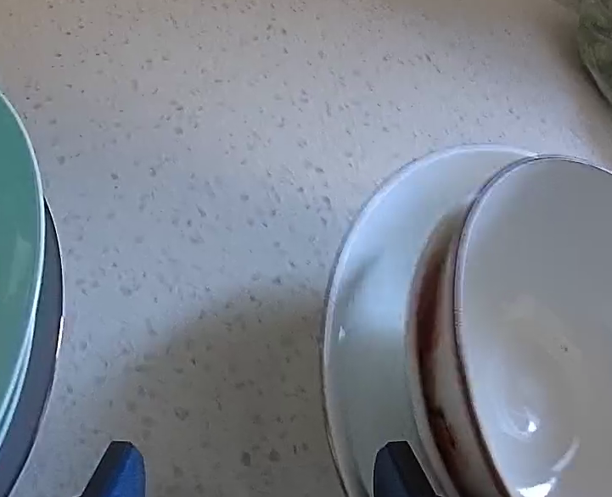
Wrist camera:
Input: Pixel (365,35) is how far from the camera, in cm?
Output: Estimated at 27.7 cm.
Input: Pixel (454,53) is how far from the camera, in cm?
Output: Estimated at 29.3 cm.
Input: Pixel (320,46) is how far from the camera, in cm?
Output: Estimated at 26.0 cm.
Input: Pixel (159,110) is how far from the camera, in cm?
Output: Estimated at 21.2 cm.
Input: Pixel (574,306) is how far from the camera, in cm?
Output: Estimated at 14.6 cm.
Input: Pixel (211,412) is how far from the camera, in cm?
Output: Estimated at 15.6 cm.
